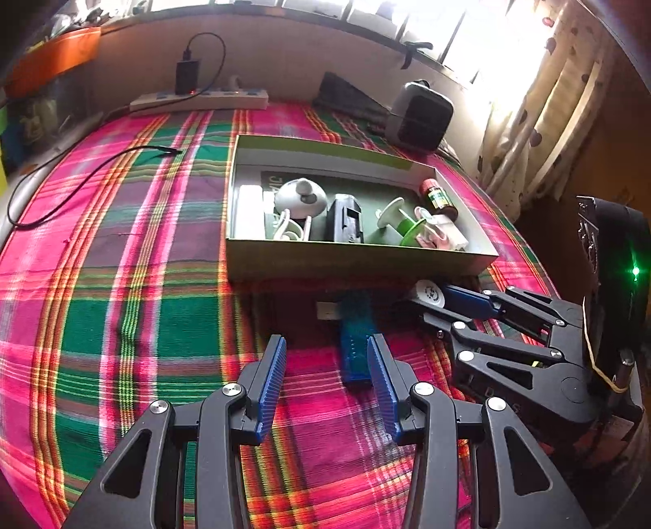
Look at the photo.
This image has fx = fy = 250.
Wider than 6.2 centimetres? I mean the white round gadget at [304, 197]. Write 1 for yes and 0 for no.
0
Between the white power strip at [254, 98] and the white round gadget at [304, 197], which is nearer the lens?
the white round gadget
